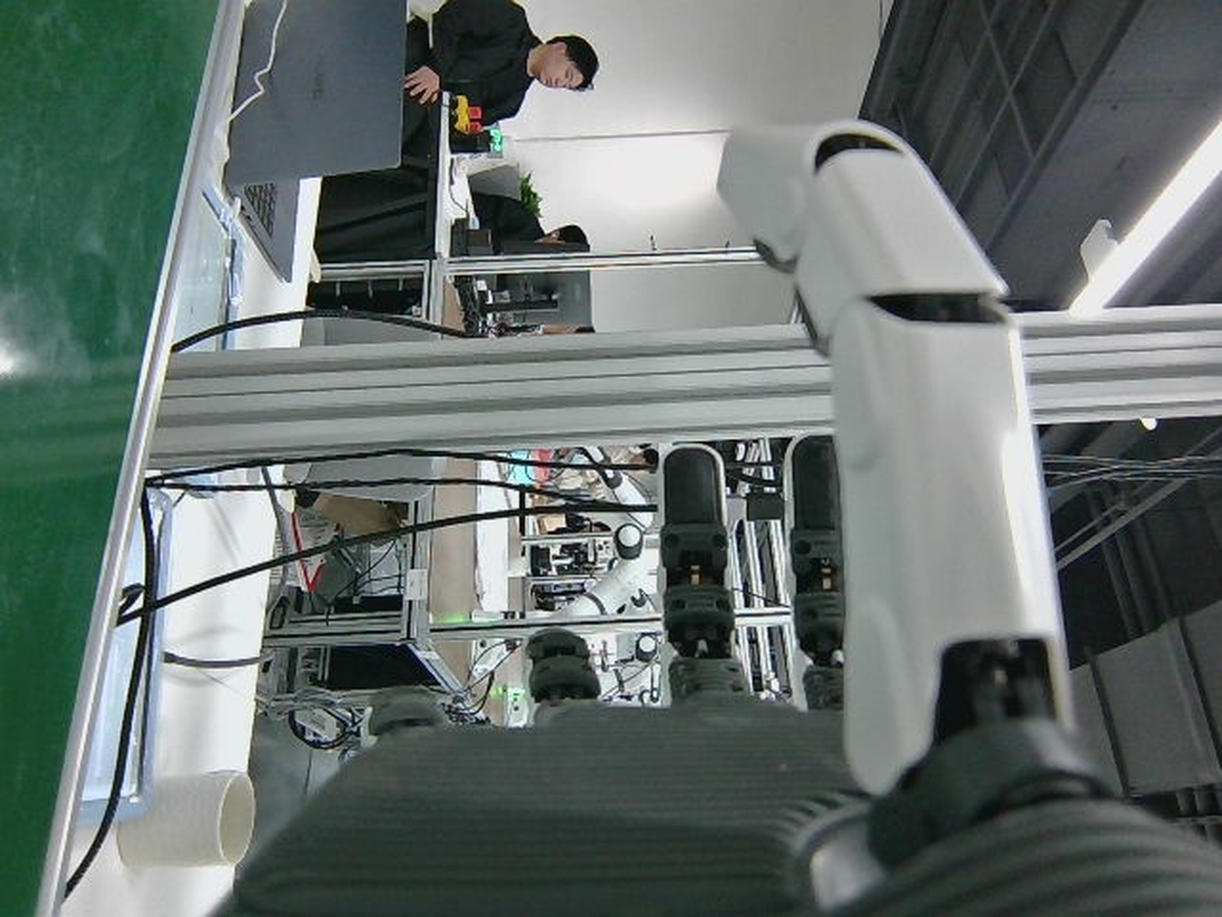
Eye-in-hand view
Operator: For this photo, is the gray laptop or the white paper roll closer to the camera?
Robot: the white paper roll
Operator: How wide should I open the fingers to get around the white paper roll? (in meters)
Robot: approximately 0.077 m
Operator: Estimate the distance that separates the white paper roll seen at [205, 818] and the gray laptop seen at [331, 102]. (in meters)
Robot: approximately 0.844 m
